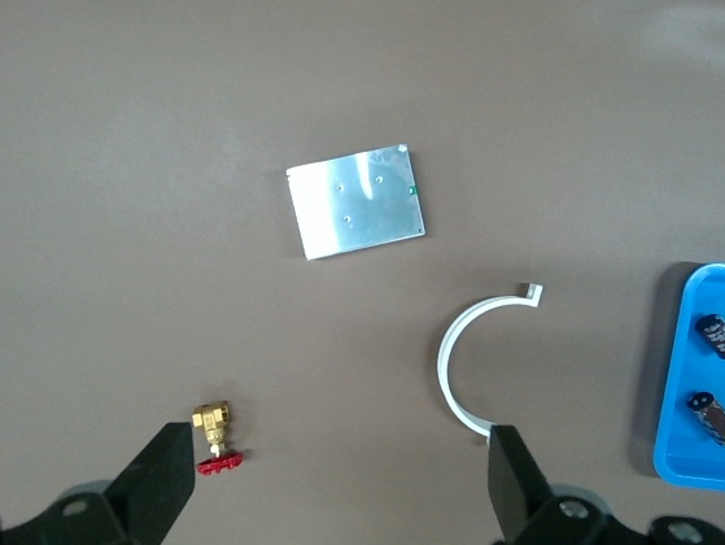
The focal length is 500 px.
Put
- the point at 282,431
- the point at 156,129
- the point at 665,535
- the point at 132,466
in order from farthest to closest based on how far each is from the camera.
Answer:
the point at 282,431
the point at 156,129
the point at 132,466
the point at 665,535

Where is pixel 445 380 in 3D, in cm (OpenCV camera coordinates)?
(9.4, 12.2, 56.9)

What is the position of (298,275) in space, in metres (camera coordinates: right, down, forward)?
(-0.073, 0.004, 0.580)

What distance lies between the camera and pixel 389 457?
0.60 metres

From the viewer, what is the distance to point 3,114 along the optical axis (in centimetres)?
55.7

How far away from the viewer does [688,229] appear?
1.891 feet

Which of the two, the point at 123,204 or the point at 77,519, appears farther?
the point at 123,204

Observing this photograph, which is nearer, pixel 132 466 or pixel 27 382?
pixel 132 466

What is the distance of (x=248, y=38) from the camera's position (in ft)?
1.80

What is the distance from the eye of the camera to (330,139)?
1.847ft

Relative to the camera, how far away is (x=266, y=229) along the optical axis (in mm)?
574

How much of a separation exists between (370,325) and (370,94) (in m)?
0.26

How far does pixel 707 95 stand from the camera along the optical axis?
0.56m

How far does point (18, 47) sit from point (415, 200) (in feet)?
1.53

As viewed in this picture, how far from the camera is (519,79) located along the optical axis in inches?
21.94

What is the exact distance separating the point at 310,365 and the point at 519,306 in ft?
0.83

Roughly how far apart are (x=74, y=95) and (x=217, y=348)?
0.32m

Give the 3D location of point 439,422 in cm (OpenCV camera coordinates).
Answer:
(9.1, 17.8, 60.0)

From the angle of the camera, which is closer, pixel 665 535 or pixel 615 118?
pixel 665 535

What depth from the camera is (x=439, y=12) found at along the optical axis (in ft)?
1.80

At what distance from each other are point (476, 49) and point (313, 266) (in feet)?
1.00

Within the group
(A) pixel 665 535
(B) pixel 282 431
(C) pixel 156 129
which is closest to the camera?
(A) pixel 665 535

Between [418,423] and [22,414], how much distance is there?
0.46m
